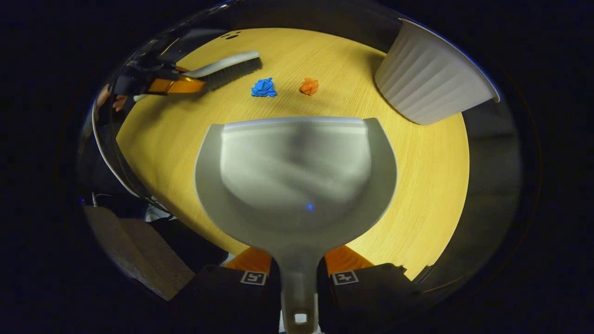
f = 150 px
**Question:** what is distance of the grey plastic dustpan at (297,176) to the camera
(in centimeters) Format: JSON
**Answer:** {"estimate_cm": 16.3}

**Question:** what is distance of the spot at pixel (315,209) to the camera
(in centimeters) Format: JSON
**Answer:** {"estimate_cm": 15.2}

**Question:** what is distance of the spot at pixel (406,193) to the camera
(in centimeters) Format: JSON
**Answer:** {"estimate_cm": 19.6}

**Question:** what is distance of the spot at pixel (222,193) to the camera
(in centimeters) Format: JSON
**Answer:** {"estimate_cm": 14.9}

**Question:** what is distance of the spot at pixel (222,196) to the camera
(in centimeters) Format: JSON
**Answer:** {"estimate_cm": 14.6}

**Question:** what is distance of the spot at pixel (298,175) to the camera
(in centimeters) Format: JSON
**Answer:** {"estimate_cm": 16.3}

